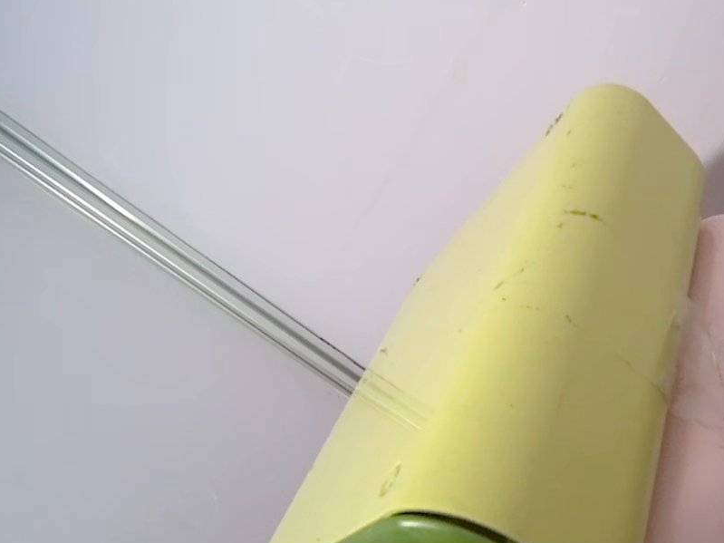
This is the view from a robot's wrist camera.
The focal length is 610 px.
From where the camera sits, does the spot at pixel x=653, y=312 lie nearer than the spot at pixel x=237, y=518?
Yep
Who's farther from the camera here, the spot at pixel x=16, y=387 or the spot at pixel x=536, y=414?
spot at pixel x=16, y=387
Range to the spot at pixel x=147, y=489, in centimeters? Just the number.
71.4
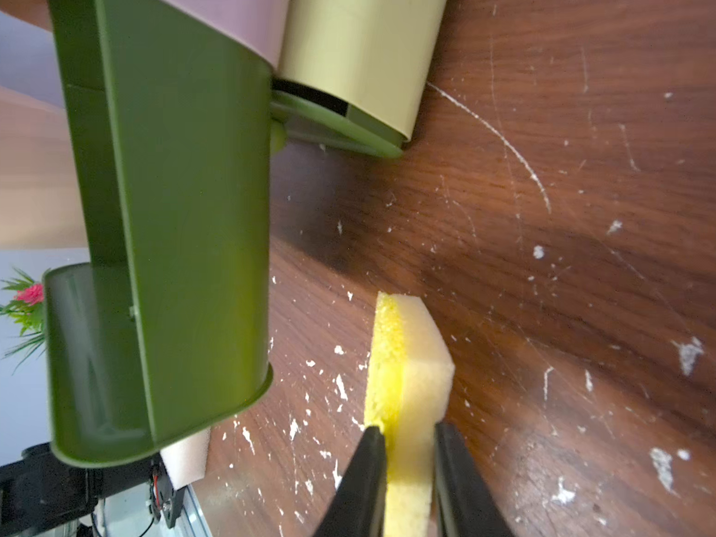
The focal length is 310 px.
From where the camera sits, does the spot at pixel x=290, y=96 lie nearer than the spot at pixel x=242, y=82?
Nope
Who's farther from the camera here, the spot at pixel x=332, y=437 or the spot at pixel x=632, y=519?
spot at pixel x=332, y=437
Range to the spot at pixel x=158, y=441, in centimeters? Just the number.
12.3
